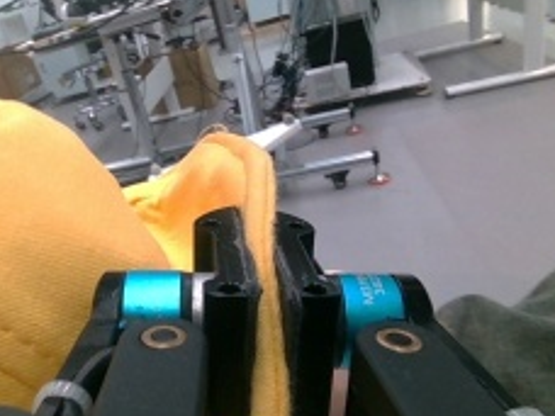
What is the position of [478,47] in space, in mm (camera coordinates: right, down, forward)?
(1090, -885, 3155)

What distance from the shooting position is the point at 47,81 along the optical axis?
3956 mm

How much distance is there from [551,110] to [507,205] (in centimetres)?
76.3

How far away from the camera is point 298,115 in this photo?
272.5 cm

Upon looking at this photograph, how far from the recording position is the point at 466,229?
5.339 feet

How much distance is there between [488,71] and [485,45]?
47.0 cm

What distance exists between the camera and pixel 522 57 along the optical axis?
2.851 metres

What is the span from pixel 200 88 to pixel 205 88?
34 mm

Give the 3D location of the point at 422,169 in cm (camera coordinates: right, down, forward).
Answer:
(51.4, -13.8, 202.5)

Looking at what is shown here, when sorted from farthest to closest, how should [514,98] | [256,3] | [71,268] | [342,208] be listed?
[256,3] → [514,98] → [342,208] → [71,268]

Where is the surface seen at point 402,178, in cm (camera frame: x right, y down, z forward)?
(43.9, -10.2, 199.3)

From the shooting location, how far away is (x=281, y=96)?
115.42 inches

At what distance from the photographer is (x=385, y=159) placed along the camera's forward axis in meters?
2.158

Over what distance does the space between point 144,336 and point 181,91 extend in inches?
140.73

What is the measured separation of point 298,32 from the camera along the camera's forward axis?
288.3 cm

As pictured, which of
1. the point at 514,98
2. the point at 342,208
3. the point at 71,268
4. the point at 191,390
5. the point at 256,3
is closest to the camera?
the point at 191,390

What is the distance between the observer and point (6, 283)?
0.087m

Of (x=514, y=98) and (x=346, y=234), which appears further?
(x=514, y=98)

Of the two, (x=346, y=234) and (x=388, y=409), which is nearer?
(x=388, y=409)

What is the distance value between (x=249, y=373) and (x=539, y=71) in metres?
2.807

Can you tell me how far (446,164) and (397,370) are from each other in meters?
2.052

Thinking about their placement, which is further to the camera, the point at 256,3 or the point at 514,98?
the point at 256,3

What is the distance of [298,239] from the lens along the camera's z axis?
0.100 meters
